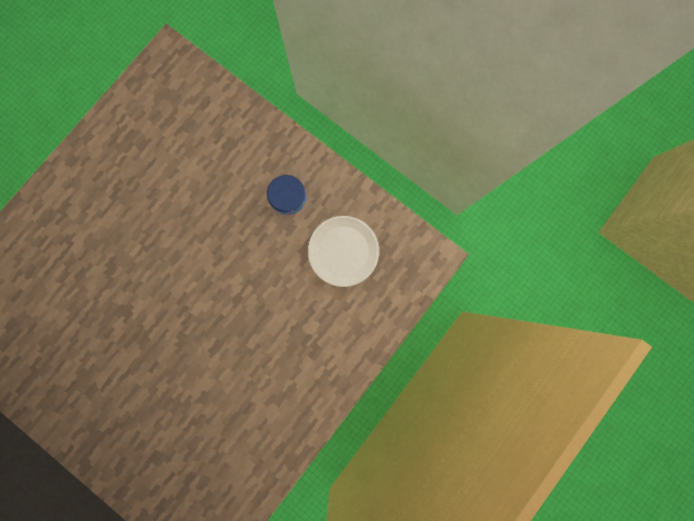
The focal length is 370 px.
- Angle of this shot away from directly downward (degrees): 5
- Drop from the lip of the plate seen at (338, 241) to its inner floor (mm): 15
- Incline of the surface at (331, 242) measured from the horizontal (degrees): 0
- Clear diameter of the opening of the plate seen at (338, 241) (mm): 148
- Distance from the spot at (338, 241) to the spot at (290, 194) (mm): 149
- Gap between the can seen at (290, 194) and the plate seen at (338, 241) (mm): 59
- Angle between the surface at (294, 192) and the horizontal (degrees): 0
